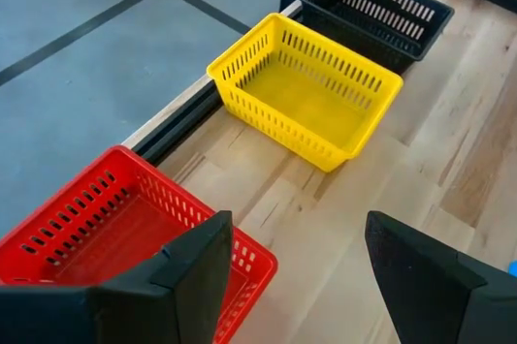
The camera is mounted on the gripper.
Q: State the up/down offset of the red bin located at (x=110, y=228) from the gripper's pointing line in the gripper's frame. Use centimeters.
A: down 7.7
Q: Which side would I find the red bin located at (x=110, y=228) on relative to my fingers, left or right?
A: left
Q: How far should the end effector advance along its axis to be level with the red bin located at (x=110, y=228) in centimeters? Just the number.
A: 13.1
